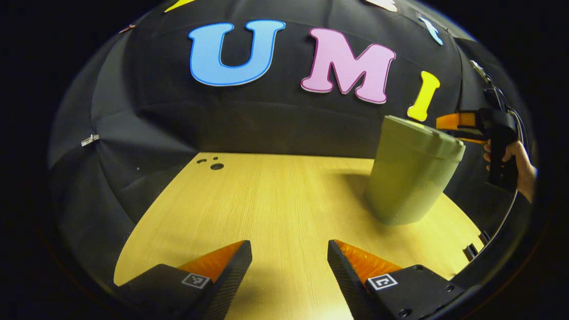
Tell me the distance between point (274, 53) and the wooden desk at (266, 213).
57.9 centimetres
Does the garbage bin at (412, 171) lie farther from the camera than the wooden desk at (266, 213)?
no
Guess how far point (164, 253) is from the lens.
22.9 centimetres
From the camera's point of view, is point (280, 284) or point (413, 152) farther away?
point (413, 152)
